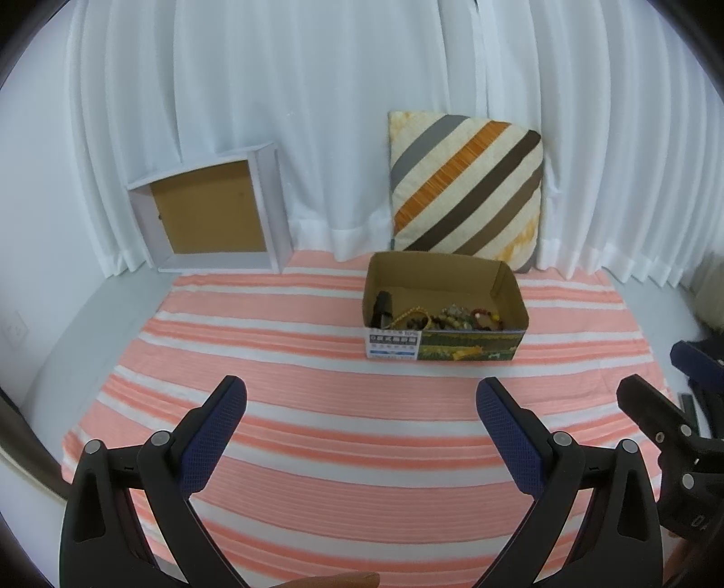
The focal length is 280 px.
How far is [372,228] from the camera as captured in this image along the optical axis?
69.2 centimetres

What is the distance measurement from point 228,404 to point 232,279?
65.6 cm

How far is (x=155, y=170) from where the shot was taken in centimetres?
59.7

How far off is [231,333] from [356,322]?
10.24 inches

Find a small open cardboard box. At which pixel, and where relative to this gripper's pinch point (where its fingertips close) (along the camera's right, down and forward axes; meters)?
(514,290), offset (0.300, -0.053, 0.354)

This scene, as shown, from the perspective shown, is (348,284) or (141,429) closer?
(141,429)

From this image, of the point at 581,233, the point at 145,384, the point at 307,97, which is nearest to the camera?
the point at 145,384

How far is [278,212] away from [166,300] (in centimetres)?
38.7

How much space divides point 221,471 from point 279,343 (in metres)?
0.262

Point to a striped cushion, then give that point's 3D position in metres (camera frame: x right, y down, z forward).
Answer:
[466,190], at (0.236, -0.240, 0.552)

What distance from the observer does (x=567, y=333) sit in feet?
1.610

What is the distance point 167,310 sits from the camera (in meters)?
0.591

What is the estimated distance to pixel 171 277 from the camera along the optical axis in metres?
0.704

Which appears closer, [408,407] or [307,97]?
[408,407]

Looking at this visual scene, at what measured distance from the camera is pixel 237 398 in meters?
0.097

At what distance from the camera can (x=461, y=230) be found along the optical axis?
59.5 cm

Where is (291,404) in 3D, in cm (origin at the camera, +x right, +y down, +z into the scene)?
(-10.8, 16.7, 41.4)

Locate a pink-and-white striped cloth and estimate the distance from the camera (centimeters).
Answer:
(317, 362), 47.7 centimeters

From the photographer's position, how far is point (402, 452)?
1.146 ft

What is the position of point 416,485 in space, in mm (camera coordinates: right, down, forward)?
(75, 248, 310)
